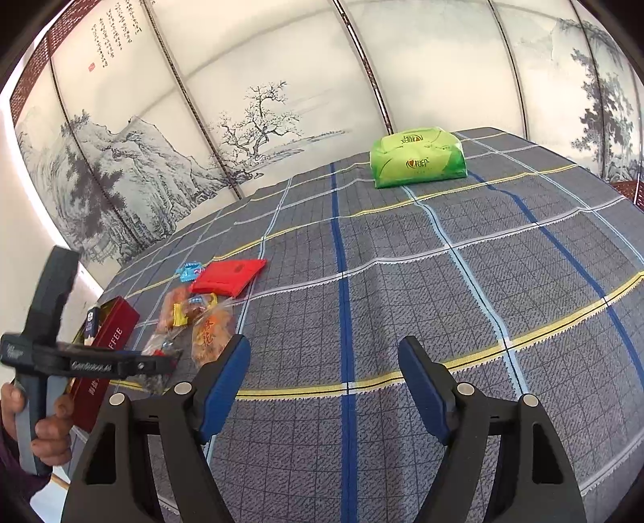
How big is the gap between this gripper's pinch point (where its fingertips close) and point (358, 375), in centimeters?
4.0

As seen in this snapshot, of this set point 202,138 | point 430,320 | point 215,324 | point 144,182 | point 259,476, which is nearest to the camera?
point 259,476

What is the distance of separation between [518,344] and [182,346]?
0.999 ft

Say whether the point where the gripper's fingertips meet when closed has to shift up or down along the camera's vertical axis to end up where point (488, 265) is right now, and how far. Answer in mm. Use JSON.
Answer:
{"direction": "up", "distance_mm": 42}

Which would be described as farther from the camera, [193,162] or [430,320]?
[193,162]

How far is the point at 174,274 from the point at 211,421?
41.7 centimetres

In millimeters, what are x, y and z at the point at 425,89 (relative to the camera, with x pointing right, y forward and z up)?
(276, 489, 495)

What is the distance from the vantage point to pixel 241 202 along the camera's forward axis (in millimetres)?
576

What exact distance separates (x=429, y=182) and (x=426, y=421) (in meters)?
0.314

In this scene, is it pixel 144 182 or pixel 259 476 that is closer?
pixel 259 476

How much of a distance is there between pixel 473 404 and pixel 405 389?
0.236 ft

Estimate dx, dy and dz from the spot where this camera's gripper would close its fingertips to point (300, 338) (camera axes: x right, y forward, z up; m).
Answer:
(-0.019, 0.059, -0.015)

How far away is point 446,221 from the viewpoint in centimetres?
22.8

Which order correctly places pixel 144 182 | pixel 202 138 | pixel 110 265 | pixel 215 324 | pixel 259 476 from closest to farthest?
1. pixel 259 476
2. pixel 215 324
3. pixel 202 138
4. pixel 144 182
5. pixel 110 265

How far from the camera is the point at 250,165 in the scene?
2.195 feet

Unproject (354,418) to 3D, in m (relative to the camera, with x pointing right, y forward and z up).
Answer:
(0.018, 0.126, -0.085)

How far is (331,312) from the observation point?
19.9 centimetres

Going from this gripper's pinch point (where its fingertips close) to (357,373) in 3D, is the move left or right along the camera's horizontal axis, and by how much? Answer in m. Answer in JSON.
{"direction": "right", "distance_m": 0.021}

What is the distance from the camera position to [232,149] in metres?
0.637

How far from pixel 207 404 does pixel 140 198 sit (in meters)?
0.934

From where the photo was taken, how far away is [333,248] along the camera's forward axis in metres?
0.266

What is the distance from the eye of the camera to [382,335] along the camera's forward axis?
0.162 metres

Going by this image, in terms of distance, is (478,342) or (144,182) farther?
(144,182)

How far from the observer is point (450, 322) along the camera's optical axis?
148 millimetres

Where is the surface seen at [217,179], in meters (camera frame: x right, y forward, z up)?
(-0.332, 0.693, 0.295)

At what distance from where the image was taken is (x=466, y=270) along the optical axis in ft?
0.571

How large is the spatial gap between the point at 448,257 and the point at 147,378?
1.024ft
